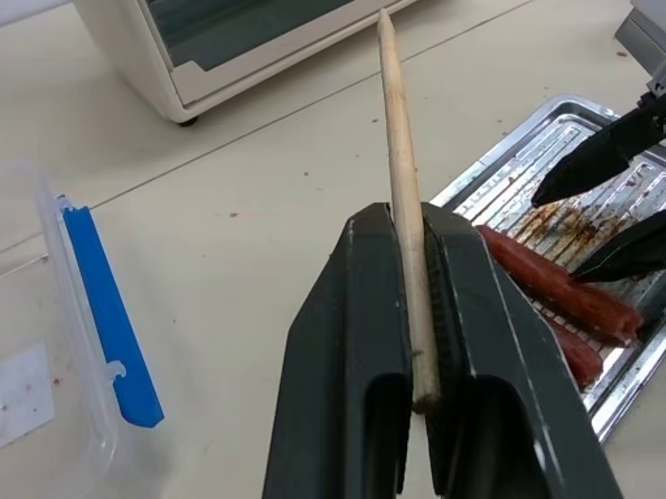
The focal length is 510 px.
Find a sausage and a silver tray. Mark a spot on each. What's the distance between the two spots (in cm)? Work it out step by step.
Sausage: at (545, 281), depth ≈ 26.5 cm
Silver tray: at (491, 194), depth ≈ 31.6 cm
Gap in the image plane ≈ 4.8 cm
Depth gap = 31.6 − 26.5 = 5.1 cm
Distance = √(gap in the image plane² + depth gap²) = √(4.8² + 5.1²) = 7.0 cm
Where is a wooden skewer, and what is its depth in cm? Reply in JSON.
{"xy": [407, 213], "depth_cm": 8.5}
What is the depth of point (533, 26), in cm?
45.7
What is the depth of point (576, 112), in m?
0.358
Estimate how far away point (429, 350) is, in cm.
6.7
